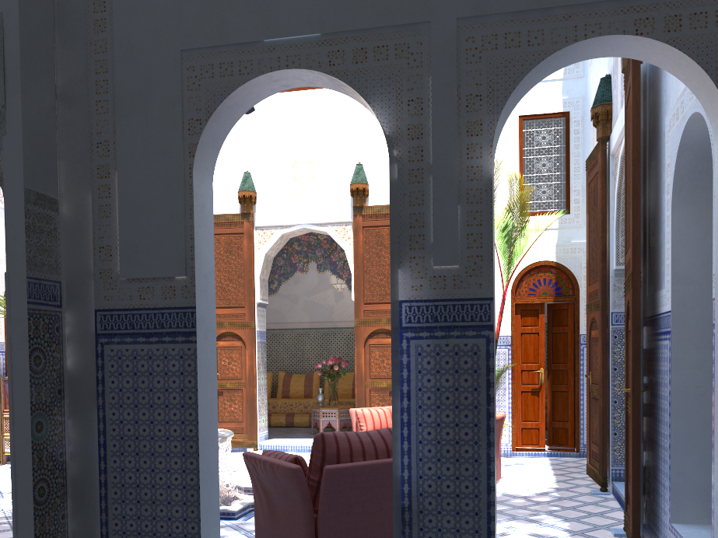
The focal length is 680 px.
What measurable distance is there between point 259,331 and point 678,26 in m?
5.72

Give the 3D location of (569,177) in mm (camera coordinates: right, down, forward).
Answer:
(2014, -862, 6714)

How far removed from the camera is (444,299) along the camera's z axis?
7.27 feet

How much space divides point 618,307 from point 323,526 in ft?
9.57

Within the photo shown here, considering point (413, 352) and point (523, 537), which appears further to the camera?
point (523, 537)

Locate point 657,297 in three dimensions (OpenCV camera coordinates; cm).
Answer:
(142, 13, 323)

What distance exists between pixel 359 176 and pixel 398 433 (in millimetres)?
5137

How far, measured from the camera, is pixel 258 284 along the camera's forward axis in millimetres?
7304

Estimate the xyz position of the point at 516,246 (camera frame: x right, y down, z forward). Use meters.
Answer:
(1.36, -0.19, 6.00)

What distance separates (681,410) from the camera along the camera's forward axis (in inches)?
113

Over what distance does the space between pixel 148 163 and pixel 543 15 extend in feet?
4.59

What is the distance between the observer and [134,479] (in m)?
2.39

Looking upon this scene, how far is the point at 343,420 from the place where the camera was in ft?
25.4

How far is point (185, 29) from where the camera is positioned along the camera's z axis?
2.53 m

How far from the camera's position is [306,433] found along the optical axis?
8019 millimetres

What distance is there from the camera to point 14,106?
2323 millimetres

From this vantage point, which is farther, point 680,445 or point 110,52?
point 680,445

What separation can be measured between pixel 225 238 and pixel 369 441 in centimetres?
471

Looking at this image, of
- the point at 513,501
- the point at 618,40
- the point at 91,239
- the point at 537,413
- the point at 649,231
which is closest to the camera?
the point at 618,40

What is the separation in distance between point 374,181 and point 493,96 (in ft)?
16.1

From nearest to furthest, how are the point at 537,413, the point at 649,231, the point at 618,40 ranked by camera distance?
the point at 618,40 < the point at 649,231 < the point at 537,413

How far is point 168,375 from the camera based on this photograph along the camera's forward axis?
2.41 metres
